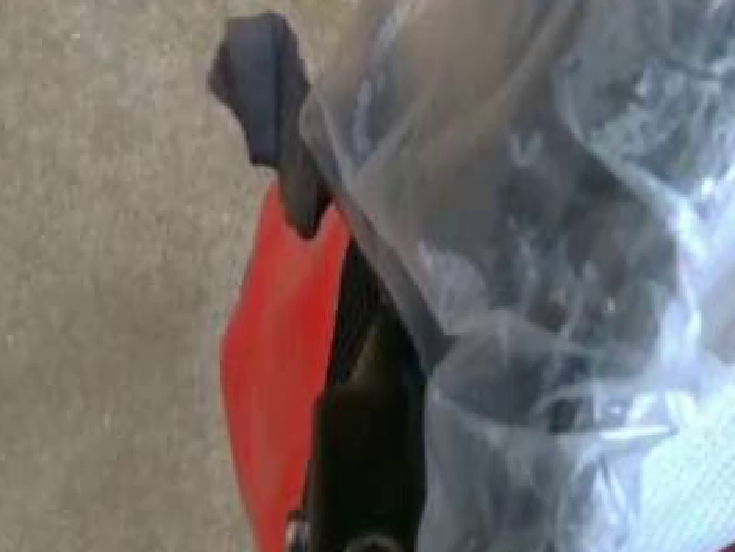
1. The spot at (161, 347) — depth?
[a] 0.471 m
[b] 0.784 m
a
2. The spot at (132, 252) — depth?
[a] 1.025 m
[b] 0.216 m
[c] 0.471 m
c
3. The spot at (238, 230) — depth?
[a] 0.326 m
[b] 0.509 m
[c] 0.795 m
b
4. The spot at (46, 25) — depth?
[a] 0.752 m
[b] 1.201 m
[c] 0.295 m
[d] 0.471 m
d
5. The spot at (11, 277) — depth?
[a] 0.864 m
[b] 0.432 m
b
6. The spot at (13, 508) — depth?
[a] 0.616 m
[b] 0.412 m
b
